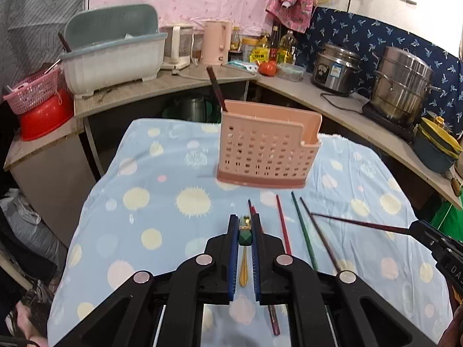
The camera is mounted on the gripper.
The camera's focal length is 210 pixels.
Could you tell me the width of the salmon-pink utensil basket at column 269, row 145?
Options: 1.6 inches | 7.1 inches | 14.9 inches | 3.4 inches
7.1 inches

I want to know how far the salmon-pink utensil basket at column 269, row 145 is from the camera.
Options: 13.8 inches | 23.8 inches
13.8 inches

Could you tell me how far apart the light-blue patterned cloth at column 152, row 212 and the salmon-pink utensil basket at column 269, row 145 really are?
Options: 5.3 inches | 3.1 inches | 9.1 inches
9.1 inches

